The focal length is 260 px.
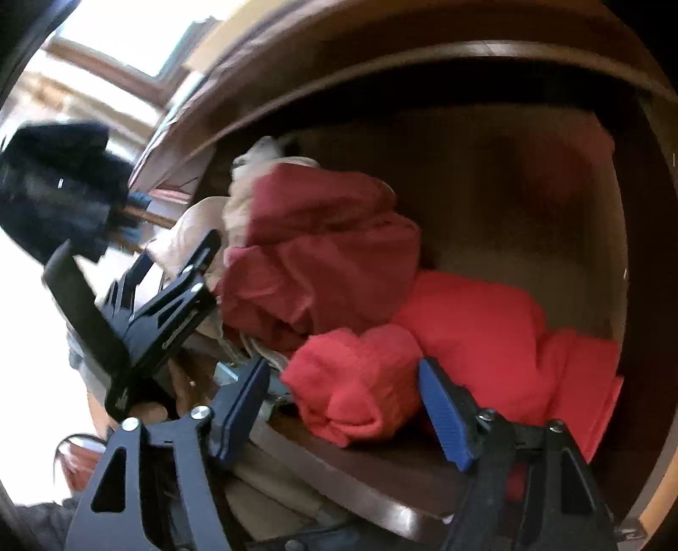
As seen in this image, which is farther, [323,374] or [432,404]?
[323,374]

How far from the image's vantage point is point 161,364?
0.13 metres

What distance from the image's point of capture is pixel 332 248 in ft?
0.46

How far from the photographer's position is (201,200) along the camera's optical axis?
0.835ft

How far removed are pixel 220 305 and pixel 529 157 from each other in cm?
23.6

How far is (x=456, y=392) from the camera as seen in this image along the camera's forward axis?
8.3cm

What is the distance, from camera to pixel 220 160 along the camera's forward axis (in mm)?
257

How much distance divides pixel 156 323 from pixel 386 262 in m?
0.15

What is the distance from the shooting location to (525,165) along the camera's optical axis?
0.456 feet

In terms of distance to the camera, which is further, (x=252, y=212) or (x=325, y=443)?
(x=252, y=212)

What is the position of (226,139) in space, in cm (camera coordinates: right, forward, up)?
(-13.9, 25.3, 18.5)

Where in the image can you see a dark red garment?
(322, 242)

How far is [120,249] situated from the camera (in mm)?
1014

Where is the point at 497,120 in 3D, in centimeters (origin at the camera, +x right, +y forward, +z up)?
(13.1, 15.5, 14.5)

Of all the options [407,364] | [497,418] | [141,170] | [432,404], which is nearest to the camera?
[497,418]

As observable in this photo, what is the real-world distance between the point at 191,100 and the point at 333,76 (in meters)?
0.12

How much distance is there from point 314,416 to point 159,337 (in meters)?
0.10

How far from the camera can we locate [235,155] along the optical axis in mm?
267
